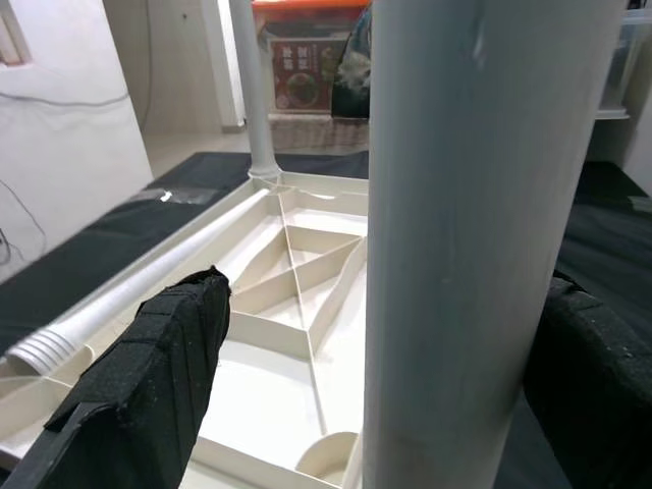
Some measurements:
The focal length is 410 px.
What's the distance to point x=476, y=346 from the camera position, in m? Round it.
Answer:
0.07
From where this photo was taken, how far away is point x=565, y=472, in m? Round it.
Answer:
0.08
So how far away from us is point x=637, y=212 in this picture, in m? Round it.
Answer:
0.56
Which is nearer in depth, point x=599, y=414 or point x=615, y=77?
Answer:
point x=599, y=414
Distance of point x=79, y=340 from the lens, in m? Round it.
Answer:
0.34
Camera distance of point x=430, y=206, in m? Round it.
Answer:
0.06
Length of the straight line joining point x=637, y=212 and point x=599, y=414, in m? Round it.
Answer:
0.63
